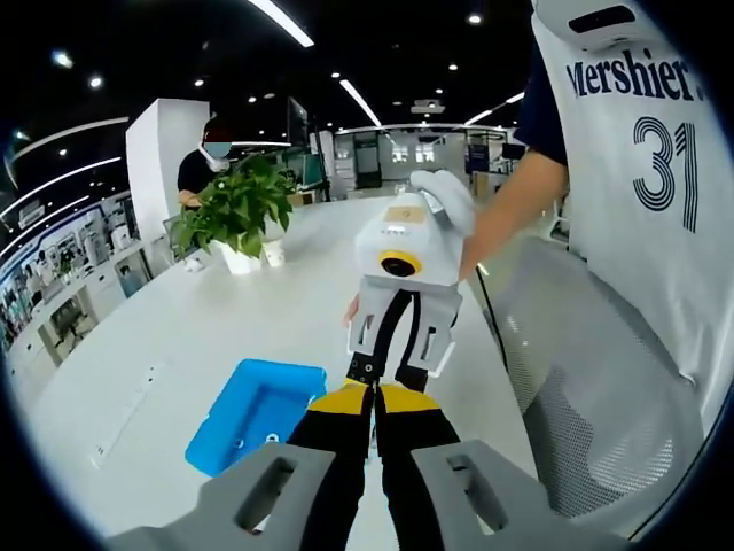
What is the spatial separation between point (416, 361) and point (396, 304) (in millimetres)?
48

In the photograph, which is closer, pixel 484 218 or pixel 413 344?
pixel 413 344

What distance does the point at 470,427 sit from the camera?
215 mm

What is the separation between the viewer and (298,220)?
126.2 cm

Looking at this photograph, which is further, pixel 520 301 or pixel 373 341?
pixel 520 301

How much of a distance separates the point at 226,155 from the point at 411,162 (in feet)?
15.403

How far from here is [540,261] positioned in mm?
315

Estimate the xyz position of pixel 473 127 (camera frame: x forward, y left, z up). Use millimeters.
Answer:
(4621, -2461, 3569)

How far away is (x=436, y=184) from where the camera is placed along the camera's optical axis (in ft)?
0.483

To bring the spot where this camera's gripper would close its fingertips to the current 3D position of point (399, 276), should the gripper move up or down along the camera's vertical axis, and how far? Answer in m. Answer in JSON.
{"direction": "up", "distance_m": 0.059}

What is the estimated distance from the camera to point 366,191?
210.36 inches

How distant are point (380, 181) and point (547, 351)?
18.177 feet

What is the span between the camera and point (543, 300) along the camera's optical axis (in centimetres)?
29.7

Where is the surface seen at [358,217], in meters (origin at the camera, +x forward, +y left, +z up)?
(1.149, 0.058, 0.288)

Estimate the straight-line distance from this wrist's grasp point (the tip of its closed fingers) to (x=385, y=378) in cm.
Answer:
20.2

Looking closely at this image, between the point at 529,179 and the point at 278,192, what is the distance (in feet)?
1.906

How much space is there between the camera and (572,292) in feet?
0.802

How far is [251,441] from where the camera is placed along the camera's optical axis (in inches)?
8.28

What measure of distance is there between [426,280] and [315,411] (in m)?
0.112

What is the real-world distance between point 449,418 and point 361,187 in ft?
18.432

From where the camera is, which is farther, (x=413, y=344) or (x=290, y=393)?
(x=290, y=393)

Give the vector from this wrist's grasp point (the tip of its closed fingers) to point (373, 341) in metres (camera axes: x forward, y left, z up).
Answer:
(0.069, 0.001, 0.008)

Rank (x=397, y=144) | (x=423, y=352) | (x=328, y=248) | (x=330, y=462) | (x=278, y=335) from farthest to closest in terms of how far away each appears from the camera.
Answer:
(x=397, y=144) > (x=328, y=248) > (x=278, y=335) > (x=423, y=352) > (x=330, y=462)

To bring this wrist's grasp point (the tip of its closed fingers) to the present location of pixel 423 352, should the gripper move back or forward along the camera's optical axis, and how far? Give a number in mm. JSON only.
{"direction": "forward", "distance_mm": 54}

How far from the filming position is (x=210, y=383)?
0.949ft

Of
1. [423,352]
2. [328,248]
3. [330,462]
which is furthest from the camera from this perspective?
[328,248]

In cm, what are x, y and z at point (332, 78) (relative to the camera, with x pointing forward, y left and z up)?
(289.7, 61.9, 319.8)
